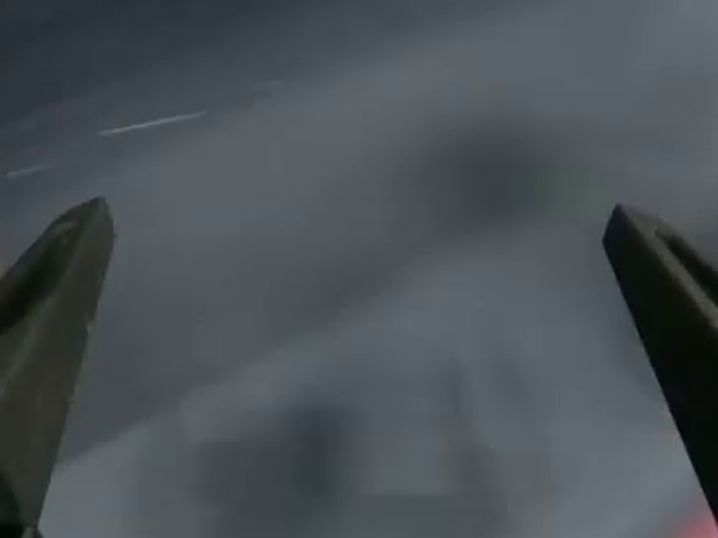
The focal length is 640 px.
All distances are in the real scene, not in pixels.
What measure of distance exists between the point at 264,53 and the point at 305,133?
0.172 feet

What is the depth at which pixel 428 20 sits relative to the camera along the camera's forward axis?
1.360ft

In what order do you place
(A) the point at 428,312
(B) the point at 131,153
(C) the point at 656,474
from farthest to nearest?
1. (B) the point at 131,153
2. (A) the point at 428,312
3. (C) the point at 656,474

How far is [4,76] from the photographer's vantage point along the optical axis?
28.2 centimetres

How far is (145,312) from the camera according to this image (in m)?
0.29

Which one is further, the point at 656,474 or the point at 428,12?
the point at 428,12

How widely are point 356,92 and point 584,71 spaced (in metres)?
0.14

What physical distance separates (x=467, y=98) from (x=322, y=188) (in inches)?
4.31

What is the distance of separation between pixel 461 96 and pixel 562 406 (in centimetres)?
19.7

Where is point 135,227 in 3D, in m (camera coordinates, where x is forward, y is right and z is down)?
(0.318, -0.115, -0.021)

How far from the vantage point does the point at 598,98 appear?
37.2 centimetres

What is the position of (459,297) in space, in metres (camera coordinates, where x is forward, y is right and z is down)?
(0.287, 0.044, 0.013)

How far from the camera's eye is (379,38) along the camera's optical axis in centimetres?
40.0

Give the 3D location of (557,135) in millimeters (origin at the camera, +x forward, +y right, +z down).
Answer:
(352, 107, -73)

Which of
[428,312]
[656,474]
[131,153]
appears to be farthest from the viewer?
[131,153]

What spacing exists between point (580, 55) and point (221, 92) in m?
0.22

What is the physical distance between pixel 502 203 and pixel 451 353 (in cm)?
9.1

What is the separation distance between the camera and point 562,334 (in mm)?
274

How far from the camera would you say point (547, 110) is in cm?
36.7

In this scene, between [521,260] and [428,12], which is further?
[428,12]

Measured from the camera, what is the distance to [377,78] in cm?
38.8

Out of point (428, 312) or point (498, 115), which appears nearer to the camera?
point (428, 312)

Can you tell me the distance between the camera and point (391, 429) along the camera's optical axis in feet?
0.82
